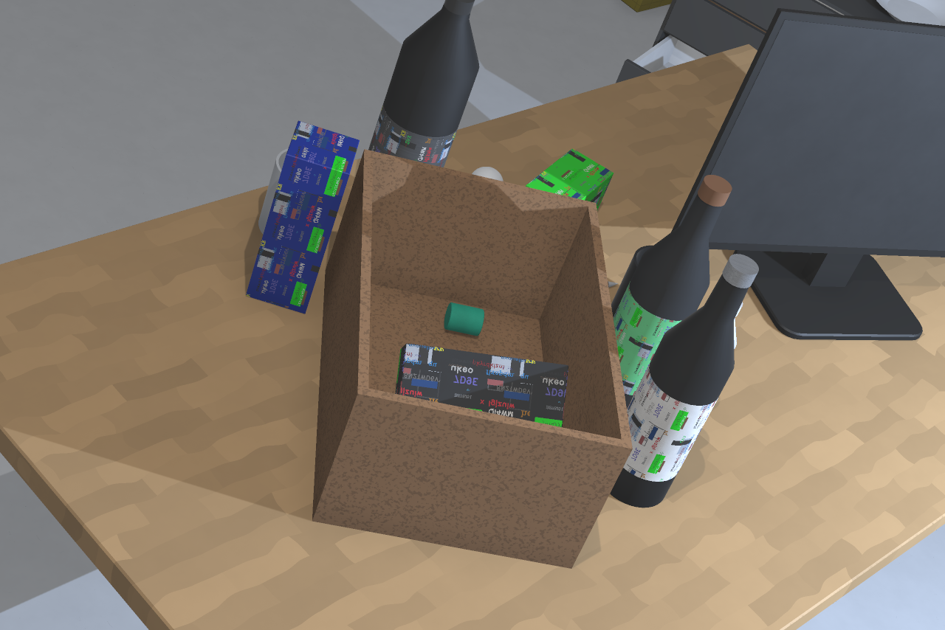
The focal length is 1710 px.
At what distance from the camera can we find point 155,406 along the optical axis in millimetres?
1666

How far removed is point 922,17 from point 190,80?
4.689 feet

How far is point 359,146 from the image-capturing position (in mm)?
3376

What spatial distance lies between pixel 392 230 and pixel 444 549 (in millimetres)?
392

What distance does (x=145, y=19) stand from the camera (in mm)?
3488

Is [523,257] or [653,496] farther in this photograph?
[523,257]

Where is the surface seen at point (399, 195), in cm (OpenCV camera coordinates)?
(-7.9, -12.8, 182.9)

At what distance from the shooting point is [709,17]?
334.0 cm

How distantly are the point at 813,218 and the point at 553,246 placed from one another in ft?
1.210

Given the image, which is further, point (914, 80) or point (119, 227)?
point (119, 227)

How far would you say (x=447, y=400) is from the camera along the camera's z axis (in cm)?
162.7

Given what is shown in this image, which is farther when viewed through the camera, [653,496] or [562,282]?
[562,282]

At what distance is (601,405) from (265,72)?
1.988 metres

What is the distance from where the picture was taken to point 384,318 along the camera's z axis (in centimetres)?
186.7

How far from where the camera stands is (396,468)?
5.155ft

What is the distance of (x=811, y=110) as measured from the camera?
1926 mm

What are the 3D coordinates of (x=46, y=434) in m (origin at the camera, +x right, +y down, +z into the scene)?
(-0.398, 0.111, 1.595)

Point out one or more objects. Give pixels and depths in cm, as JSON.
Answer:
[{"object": "monitor", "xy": [834, 170], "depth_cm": 200.8}, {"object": "box", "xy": [302, 216], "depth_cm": 175.8}]
